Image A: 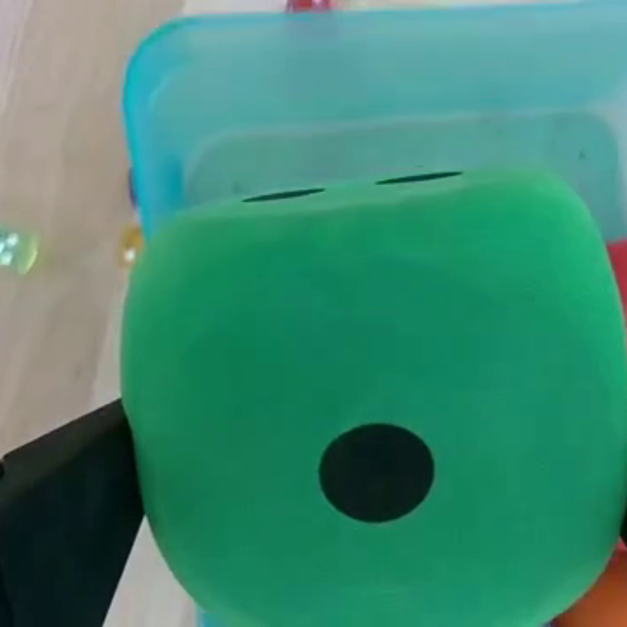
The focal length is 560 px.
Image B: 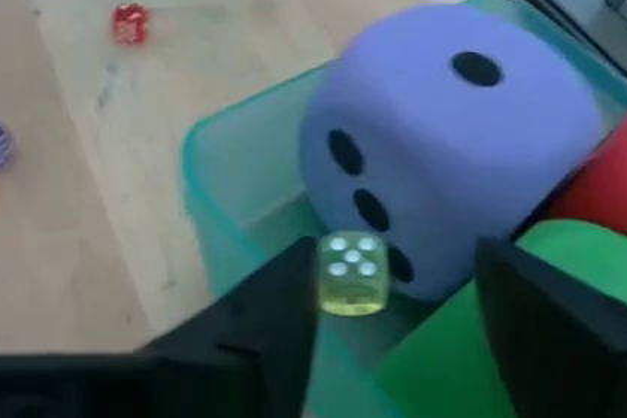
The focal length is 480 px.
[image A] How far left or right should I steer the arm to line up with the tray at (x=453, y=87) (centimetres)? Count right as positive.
4.2
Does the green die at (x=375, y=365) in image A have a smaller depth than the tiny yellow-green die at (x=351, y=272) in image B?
Yes
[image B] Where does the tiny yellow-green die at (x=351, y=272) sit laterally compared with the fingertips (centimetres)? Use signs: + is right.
-1.0
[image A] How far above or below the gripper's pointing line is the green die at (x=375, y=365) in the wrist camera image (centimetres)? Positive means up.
2.3
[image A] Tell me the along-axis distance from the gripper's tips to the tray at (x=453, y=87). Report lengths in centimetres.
13.2
